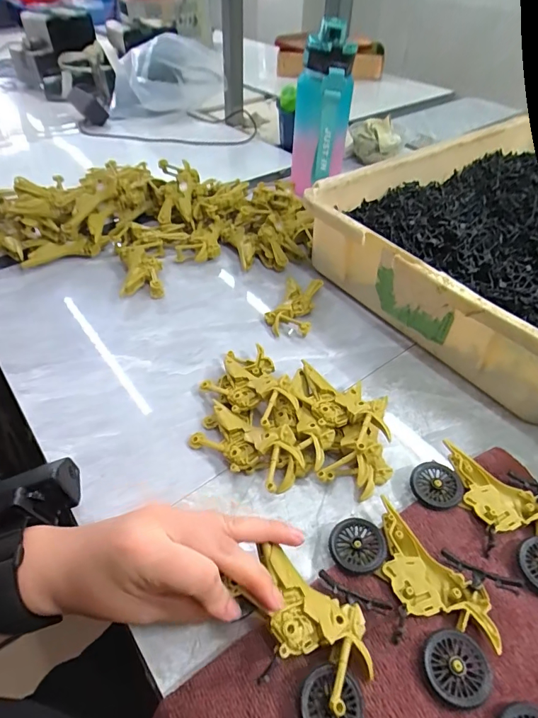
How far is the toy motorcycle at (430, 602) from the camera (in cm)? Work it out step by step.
Endpoints: (419, 505), (419, 687)
Real size ≈ 11.9 cm
Size in pixels = 687 - 505 = 182 px
Focal length ≈ 430 px
Distance = focal length × real size / size in pixels = 430 × 11.9 / 182 = 28.1 cm
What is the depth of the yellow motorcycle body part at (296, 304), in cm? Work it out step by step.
Endpoints: (322, 281), (274, 335)
Real size ≈ 8.3 cm
Size in pixels = √((322 - 274)² + (335 - 281)²) = 72 px
Distance = focal length × real size / size in pixels = 430 × 8.3 / 72 = 49.6 cm
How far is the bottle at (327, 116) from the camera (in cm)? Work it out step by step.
Endpoints: (324, 17), (303, 193)
Real size ≈ 25.8 cm
Size in pixels = √((324 - 303)² + (193 - 17)²) = 177 px
Distance = focal length × real size / size in pixels = 430 × 25.8 / 177 = 62.7 cm
